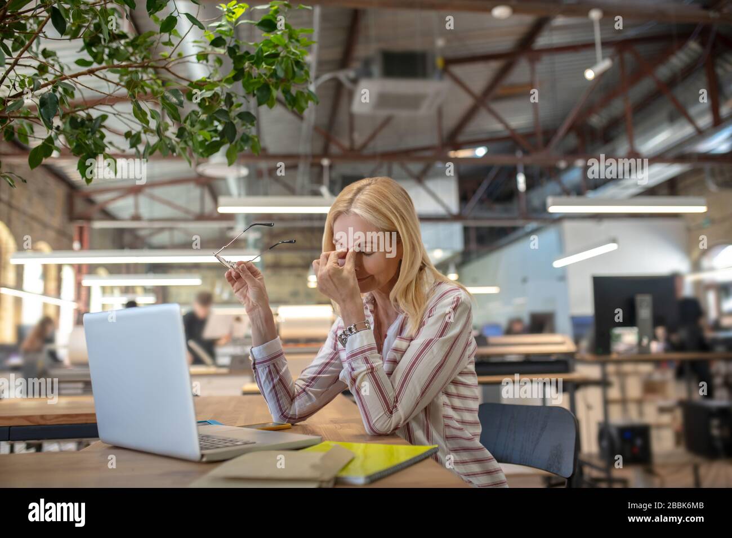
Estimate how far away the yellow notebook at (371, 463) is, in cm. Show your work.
Endpoints: (305, 449), (434, 454)
Actual size ≈ 21.1 cm
Size in pixels = √((434 − 305)² + (454 − 449)²) = 129 px
Focal length ≈ 580 px
Distance = focal length × actual size / size in pixels = 580 × 21.1 / 129 = 94.9 cm
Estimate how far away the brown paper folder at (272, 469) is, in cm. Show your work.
Endpoints: (205, 475), (347, 465)
Actual size ≈ 19.7 cm
Size in pixels = √((347 − 205)² + (475 − 465)²) = 142 px
Distance = focal length × actual size / size in pixels = 580 × 19.7 / 142 = 80.5 cm
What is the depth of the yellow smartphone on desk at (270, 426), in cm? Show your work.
Endpoints: (242, 426), (292, 426)
Actual size ≈ 12.2 cm
Size in pixels = 292 − 242 = 50 px
Distance = focal length × actual size / size in pixels = 580 × 12.2 / 50 = 141.5 cm
